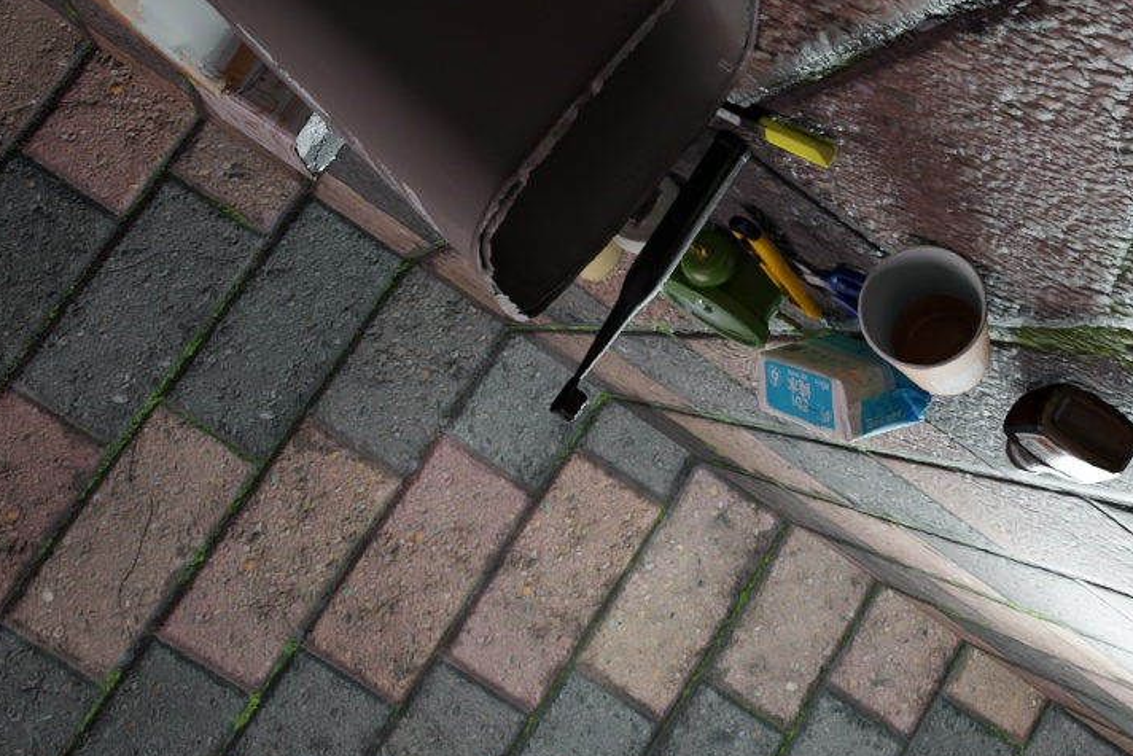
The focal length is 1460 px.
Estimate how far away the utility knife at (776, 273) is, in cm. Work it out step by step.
Opposite edges: (736, 216), (821, 320)
Real span across the view ~ 10.3 cm
Span in the image = sqrt((821 - 736)**2 + (320 - 216)**2) = 134 px
Depth = focal length * real span / span in the image = 1460 * 10.3 / 134 = 112.2 cm
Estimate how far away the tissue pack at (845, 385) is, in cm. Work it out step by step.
Opposite edges: (759, 354), (925, 417)
Real span across the view ~ 14.7 cm
Span in the image = sqrt((925 - 759)**2 + (417 - 354)**2) = 178 px
Depth = focal length * real span / span in the image = 1460 * 14.7 / 178 = 120.6 cm
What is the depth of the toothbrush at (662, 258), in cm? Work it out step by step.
Opposite edges: (737, 135), (558, 415)
Real span across the view ~ 21.2 cm
Span in the image = sqrt((737 - 558)**2 + (415 - 135)**2) = 332 px
Depth = focal length * real span / span in the image = 1460 * 21.2 / 332 = 93.2 cm
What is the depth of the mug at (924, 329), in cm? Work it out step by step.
Opposite edges: (935, 246), (935, 396)
Real span across the view ~ 9.7 cm
Span in the image = 396 - 246 = 150 px
Depth = focal length * real span / span in the image = 1460 * 9.7 / 150 = 94.4 cm
